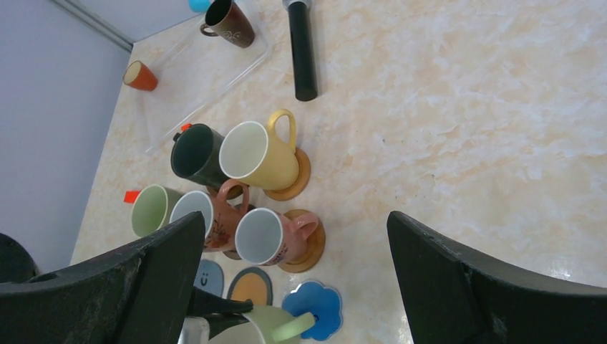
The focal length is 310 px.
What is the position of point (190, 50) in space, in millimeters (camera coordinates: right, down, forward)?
(-271, -296, 736)

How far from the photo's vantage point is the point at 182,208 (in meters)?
0.436

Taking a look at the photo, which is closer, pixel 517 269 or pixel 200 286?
pixel 517 269

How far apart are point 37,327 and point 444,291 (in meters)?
0.097

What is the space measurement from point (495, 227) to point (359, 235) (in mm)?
157

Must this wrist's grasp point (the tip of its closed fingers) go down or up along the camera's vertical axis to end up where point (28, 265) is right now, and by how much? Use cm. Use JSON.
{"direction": "down", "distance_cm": 2.6}

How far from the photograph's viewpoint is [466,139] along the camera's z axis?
0.382 m

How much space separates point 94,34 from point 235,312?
3.032ft

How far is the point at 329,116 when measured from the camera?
48.9 centimetres

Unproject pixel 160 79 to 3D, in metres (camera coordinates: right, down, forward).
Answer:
(-0.354, -0.233, 0.761)

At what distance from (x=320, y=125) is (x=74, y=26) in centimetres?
77.0

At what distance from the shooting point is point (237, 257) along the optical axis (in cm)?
48.4

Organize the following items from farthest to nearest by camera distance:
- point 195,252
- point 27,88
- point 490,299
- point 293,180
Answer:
point 27,88, point 293,180, point 195,252, point 490,299

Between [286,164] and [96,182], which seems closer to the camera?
[286,164]

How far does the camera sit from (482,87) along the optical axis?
1.286 ft

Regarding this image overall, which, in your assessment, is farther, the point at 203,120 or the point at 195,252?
the point at 203,120

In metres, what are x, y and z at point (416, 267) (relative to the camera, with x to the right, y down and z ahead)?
(0.041, 0.034, 0.112)

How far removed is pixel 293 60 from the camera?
52.2cm

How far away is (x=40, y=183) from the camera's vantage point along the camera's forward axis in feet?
2.363

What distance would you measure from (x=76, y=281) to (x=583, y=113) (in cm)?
45.1

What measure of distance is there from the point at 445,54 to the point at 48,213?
2.961 feet

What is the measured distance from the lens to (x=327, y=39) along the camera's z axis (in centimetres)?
54.1

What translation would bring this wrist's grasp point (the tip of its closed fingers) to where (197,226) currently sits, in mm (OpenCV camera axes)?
(-43, 3, -13)

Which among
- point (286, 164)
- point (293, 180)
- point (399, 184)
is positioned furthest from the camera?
point (293, 180)

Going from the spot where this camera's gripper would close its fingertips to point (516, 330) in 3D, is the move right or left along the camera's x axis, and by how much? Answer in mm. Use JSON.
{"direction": "right", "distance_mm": 46}

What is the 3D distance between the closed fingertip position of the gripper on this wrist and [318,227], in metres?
0.291

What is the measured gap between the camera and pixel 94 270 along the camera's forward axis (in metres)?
0.077
